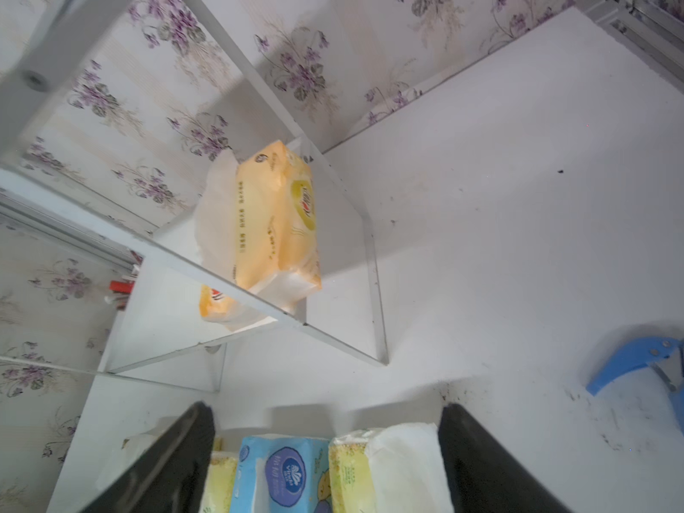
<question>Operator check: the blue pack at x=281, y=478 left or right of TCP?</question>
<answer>Left, that's it.</answer>
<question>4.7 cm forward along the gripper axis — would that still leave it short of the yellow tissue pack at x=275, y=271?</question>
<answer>Yes.</answer>
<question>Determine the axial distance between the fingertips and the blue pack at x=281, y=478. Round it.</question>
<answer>9 cm in the pointing direction.</answer>
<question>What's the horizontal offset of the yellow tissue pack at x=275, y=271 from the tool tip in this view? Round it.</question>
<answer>Probably 3 cm to the left.</answer>
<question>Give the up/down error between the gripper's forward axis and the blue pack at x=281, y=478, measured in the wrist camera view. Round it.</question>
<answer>Shift 21 cm down to line up.</answer>
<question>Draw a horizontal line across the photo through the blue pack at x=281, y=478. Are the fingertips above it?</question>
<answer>Yes.</answer>
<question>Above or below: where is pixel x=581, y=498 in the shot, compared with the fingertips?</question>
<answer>Pixel x=581, y=498 appears below the fingertips in the shot.</answer>
